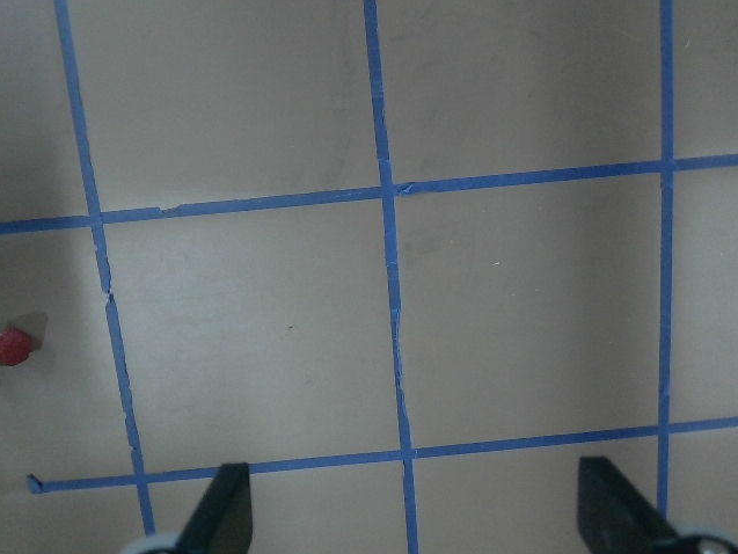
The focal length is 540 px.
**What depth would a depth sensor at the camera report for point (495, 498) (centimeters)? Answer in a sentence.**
The distance from the camera to point (495, 498) comes out to 50.1 centimeters.

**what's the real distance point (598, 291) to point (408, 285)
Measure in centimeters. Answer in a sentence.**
Point (598, 291) and point (408, 285) sit about 16.7 centimeters from each other.

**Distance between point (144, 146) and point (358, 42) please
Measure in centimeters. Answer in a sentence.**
Measured point to point, point (144, 146) and point (358, 42) are 19.4 centimeters apart.

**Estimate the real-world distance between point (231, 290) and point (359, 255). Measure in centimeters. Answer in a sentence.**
distance from point (231, 290) to point (359, 255) is roughly 11.5 centimeters

